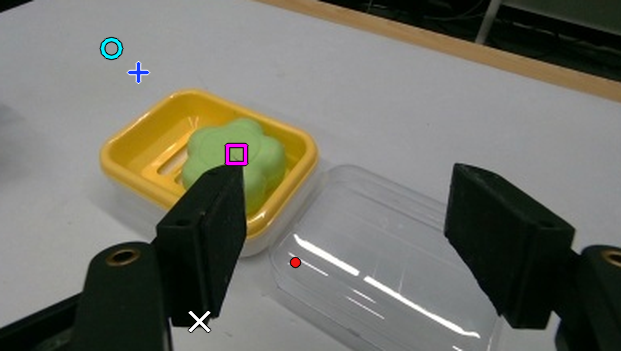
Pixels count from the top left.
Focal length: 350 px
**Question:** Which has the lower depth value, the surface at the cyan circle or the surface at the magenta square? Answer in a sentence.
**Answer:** The nearer one is the surface at the magenta square.

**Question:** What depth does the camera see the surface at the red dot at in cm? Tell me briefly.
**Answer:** About 21.6 centimetres.

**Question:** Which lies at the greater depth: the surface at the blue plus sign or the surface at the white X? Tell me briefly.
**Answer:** The surface at the blue plus sign, by depth.

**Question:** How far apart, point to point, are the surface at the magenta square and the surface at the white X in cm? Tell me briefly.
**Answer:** Just about 14.7 centimetres.

